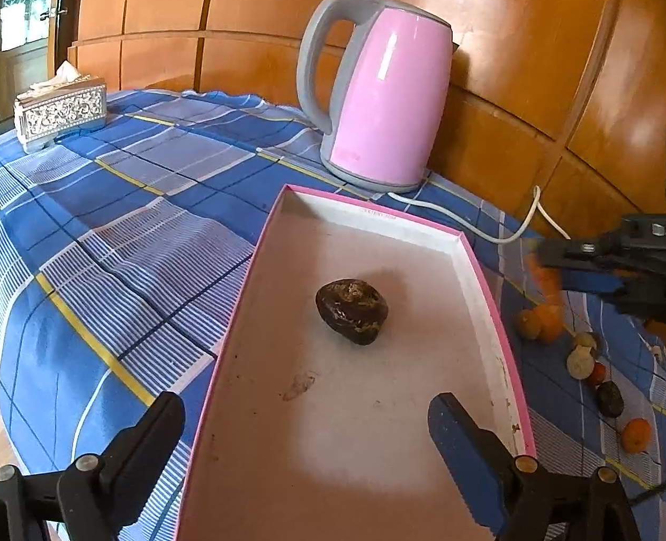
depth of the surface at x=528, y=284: 355 mm
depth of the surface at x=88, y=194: 280 mm
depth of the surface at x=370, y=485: 144 mm
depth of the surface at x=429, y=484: 149 mm
